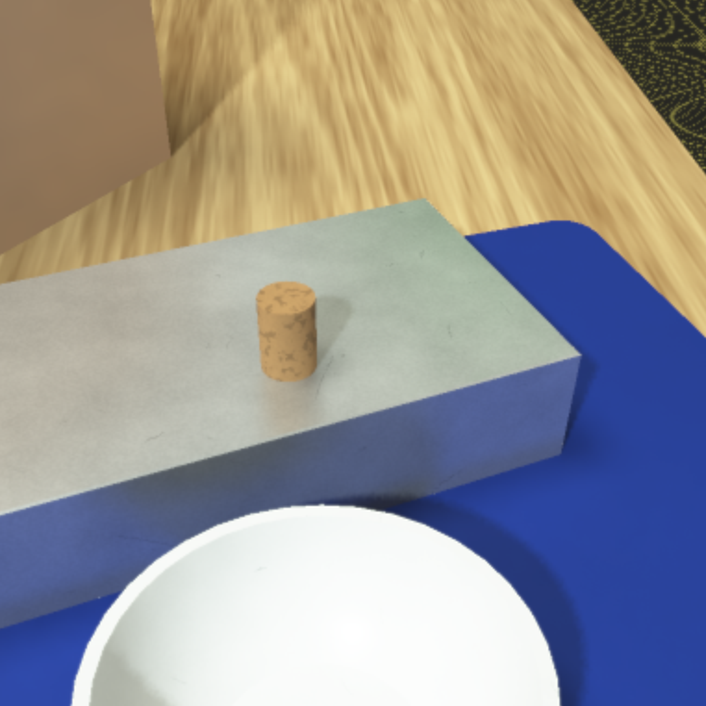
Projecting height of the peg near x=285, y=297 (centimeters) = 2.0
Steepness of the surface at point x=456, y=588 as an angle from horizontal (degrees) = 71
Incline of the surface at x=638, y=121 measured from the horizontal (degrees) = 0
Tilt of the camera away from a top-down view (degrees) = 53
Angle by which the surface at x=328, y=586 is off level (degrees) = 57
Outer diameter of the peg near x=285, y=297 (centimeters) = 1.4
